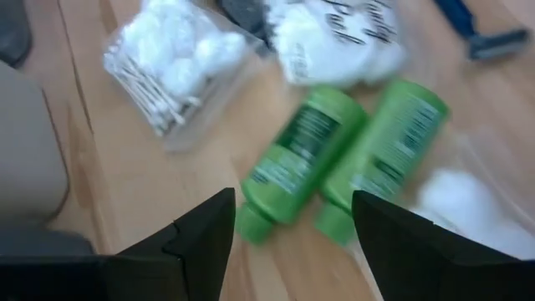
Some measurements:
The remaining forward travel before the fingers are even with the green bottle seen at [282, 180] is 1.3 in.
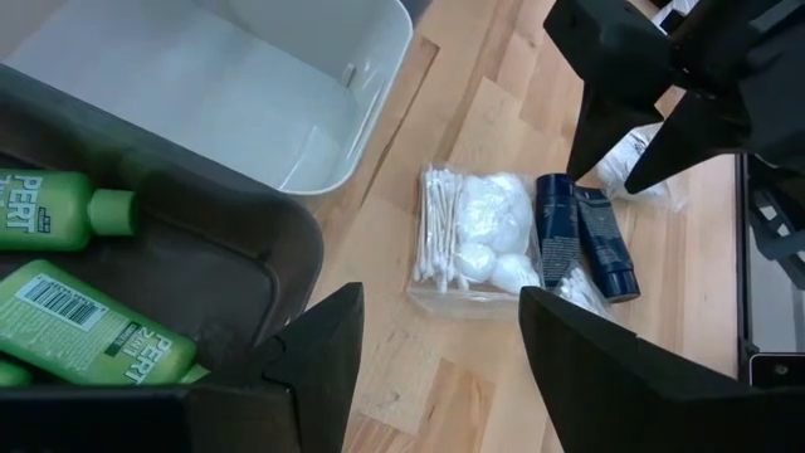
The remaining forward travel before the fingers are even with the dark bin seen at [214, 271] is 4.1 in.
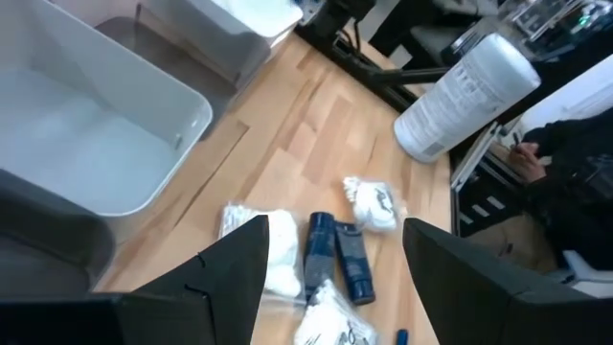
The remaining forward travel before the fingers are even with the white bin seen at [105, 123] is 8.1 in.
